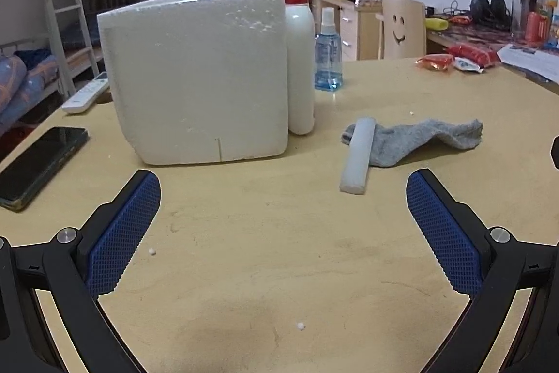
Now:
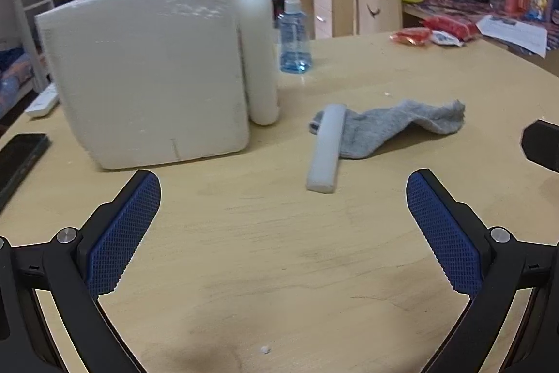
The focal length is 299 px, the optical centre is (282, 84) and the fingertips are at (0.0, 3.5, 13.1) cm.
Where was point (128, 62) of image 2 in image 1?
[185, 66]
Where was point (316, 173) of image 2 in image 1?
[349, 177]
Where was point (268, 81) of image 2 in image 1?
[307, 95]
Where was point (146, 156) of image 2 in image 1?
[191, 154]
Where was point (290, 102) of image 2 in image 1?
[323, 116]
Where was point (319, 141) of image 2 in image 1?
[351, 149]
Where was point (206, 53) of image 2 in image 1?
[259, 63]
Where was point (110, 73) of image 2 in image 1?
[167, 74]
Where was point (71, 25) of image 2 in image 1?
[131, 27]
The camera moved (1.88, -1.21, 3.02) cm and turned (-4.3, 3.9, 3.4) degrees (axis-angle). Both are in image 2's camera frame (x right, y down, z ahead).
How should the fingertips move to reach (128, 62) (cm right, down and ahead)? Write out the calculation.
In image 1: (185, 66)
Lens distortion: too large to triangulate
Estimated depth: about 21.5 cm
Right of the camera: about -12.3 cm
Down from the camera: about -1.7 cm
From the fingertips = (right, down, depth) - fingertips = (-12.3, -1.7, 21.5) - (0.0, 3.5, 13.1) = (-12.3, -5.2, 8.4) cm
Between the fingers? no
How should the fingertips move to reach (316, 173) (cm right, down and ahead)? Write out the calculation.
In image 1: (349, 177)
Lens distortion: small
With the camera's turn undone = (349, 177) rotated by (4.3, -3.9, -3.4) degrees = (331, 148)
Shift in y = 148 - 173 = -25 px
Pixels from centre = 148 - 84 = 64 px
Depth = (focal length * move down - pixels from centre * move ahead) / shift = (299 * (-1.21) - 64 * 3.02) / (-25) = (-361.79 - 193.28) / (-25) = -555.07 / (-25) = 22.2 cm
Right of the camera: about 2.6 cm
Down from the camera: about 6.9 cm
From the fingertips = (right, down, depth) - fingertips = (2.6, 6.9, 22.2) - (0.0, 3.5, 13.1) = (2.6, 3.4, 9.1) cm
Between the fingers? no
